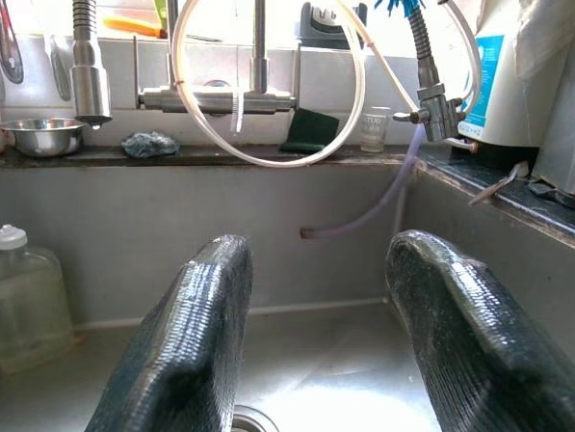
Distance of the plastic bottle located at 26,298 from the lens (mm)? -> 422 millimeters.
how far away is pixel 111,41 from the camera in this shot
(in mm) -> 458 millimeters.
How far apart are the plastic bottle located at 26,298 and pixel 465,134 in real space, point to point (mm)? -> 568 millimeters.
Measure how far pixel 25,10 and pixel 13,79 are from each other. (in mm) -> 78 millimeters.
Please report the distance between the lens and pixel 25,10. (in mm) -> 432 millimeters.
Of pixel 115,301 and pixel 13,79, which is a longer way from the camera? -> Pixel 115,301.
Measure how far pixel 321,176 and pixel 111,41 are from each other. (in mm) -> 303 millimeters.
